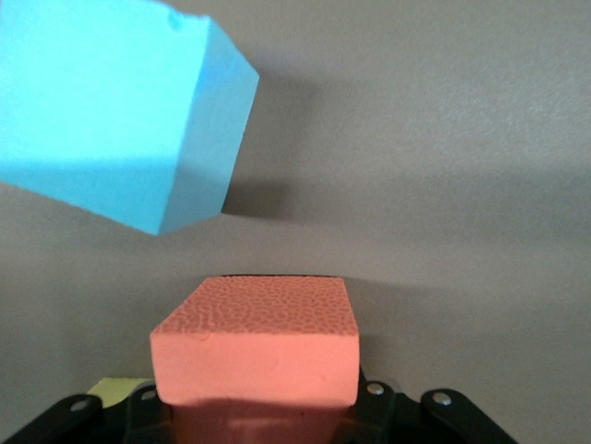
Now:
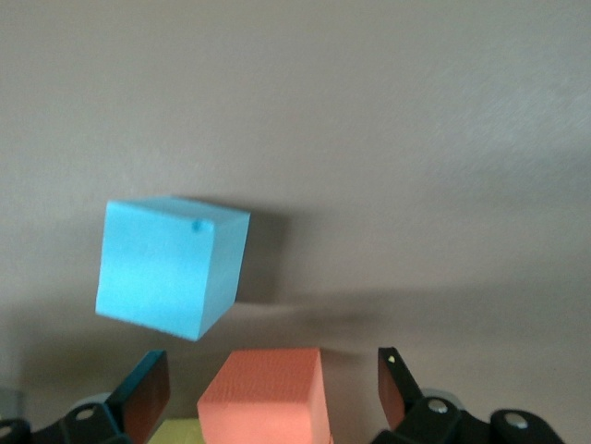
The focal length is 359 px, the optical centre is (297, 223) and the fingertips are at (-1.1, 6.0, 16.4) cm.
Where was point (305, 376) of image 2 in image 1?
[337, 304]
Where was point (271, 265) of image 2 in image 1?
[285, 159]
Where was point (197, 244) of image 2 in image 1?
[176, 50]
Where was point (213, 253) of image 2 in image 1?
[202, 78]
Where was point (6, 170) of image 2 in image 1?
out of view
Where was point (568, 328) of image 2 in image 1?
out of view
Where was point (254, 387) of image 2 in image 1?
[253, 314]
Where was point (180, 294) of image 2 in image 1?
[137, 143]
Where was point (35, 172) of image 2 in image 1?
out of view
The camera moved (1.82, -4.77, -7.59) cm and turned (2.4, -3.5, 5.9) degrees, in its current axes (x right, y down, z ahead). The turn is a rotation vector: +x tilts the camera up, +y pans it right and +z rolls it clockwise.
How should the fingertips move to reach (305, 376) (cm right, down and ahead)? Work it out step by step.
Match in image 1: (337, 304)
Lens distortion: small
With the camera's turn undone = (337, 304) rotated by (-2.4, 3.5, -5.9) degrees = (369, 315)
Parallax in x = 369 − 305 = 64 px
Pixels from centre = 369 − 297 = 72 px
Depth = (focal length × move right − pixels from centre × move ahead) ÷ parallax = (359 × 1.82 − 72 × (-7.59)) ÷ 64 = (653.38 − (-546.48)) ÷ 64 = 1199.86 ÷ 64 = 18.7 cm
Right of the camera = (x − centre x) × depth ÷ focal length = (305 − 297) × 18.7 ÷ 359 = 0.4 cm
Down from the camera = (y − centre y) × depth ÷ focal length = (376 − 223) × 18.7 ÷ 359 = 8.0 cm
From the fingertips = (right, down, depth) − fingertips = (0.4, 8.0, 18.7) − (-1.1, 6.0, 16.4) = (1.5, 2.0, 2.3) cm
Is that point where the fingertips would close? no
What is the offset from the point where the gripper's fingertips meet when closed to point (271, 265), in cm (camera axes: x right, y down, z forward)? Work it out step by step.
Match in image 1: (285, 159)
Lens distortion: small
With the camera's turn undone = (285, 159) rotated by (-2.4, 3.5, -5.9) degrees = (301, 175)
Parallax in y = 175 − 265 = -90 px
Pixels from centre = 175 − 223 = -48 px
Depth = (focal length × move down − pixels from centre × move ahead) ÷ parallax = (359 × (-4.77) − (-48) × (-7.59)) ÷ (-90) = (-1712.43 − 364.32) ÷ (-90) = -2076.75 ÷ (-90) = 23.1 cm
Right of the camera = (x − centre x) × depth ÷ focal length = (271 − 297) × 23.1 ÷ 359 = -1.7 cm
Down from the camera = (y − centre y) × depth ÷ focal length = (265 − 223) × 23.1 ÷ 359 = 2.7 cm
From the fingertips = (right, down, depth) − fingertips = (-1.7, 2.7, 23.1) − (-1.1, 6.0, 16.4) = (-0.6, -3.3, 6.7) cm
Is that point where the fingertips would close? no
